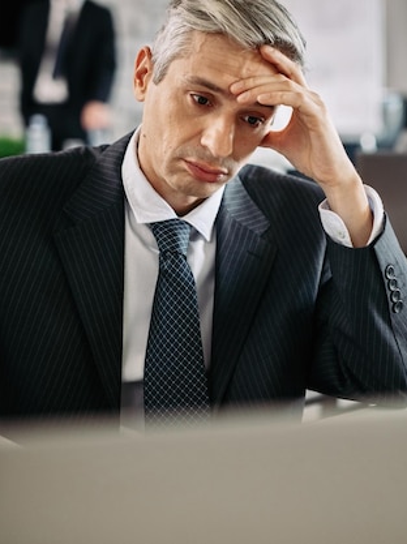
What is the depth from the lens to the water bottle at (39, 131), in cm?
392.8
